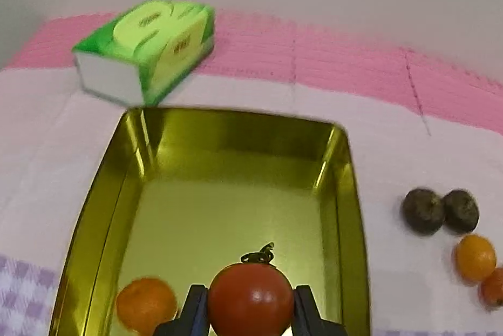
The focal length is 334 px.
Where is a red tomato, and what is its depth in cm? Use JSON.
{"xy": [250, 312], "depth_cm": 10.3}
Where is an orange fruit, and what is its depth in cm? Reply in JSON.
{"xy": [145, 304], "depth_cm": 18.3}
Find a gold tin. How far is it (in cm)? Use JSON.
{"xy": [347, 188], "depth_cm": 23.0}
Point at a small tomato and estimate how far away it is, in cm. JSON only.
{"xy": [499, 286], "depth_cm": 21.1}
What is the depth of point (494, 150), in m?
0.320
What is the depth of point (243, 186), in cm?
26.7
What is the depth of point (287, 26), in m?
0.414
